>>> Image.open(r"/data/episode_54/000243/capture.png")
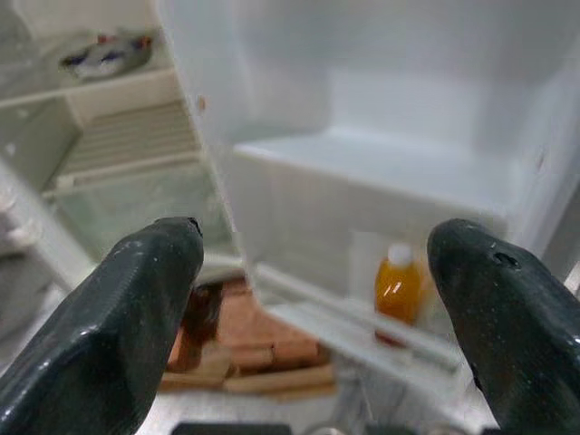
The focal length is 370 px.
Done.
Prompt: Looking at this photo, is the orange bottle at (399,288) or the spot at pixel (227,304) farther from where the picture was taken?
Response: The spot at pixel (227,304) is the more distant one.

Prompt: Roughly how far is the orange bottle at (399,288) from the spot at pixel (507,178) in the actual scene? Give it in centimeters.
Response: roughly 20 cm

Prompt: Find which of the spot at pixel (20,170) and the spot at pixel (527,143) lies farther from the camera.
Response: That would be the spot at pixel (20,170).

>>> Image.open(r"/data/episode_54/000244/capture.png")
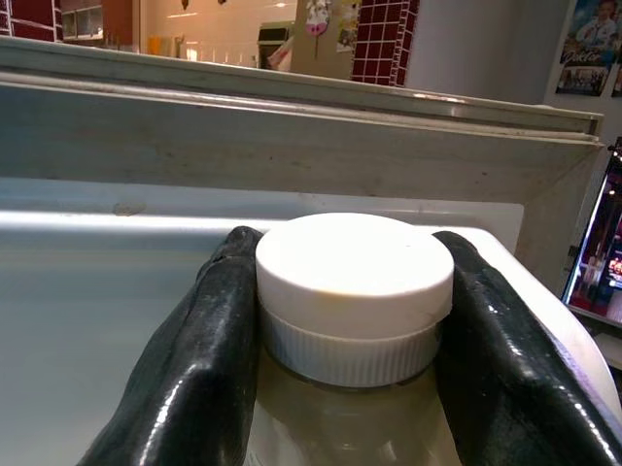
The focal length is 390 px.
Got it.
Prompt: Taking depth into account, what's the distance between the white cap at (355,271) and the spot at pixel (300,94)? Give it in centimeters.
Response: Around 9 cm.

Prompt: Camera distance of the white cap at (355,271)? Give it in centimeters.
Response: Roughly 7 cm.

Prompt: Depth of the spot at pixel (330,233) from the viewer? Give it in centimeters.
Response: It's about 8 cm away.

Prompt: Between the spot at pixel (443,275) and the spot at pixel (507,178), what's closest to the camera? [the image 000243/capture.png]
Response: Looks like the spot at pixel (443,275).

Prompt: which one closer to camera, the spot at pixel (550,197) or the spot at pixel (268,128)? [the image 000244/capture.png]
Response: Closer: the spot at pixel (268,128)

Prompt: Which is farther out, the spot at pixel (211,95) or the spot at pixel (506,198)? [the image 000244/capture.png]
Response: I think the spot at pixel (506,198).

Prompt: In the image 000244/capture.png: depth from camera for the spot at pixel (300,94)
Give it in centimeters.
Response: Roughly 14 cm.

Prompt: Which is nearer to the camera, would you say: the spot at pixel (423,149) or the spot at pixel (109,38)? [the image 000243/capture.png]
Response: The spot at pixel (423,149).

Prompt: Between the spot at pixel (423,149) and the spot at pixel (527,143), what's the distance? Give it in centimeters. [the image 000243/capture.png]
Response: About 9 cm.

